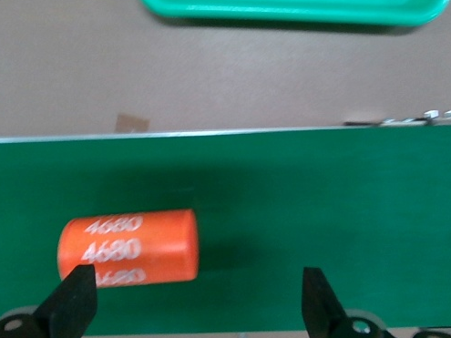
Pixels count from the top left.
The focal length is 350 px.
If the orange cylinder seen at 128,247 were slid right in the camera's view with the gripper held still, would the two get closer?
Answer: Yes
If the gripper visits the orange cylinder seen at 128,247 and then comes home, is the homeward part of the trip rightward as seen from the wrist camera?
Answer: Yes
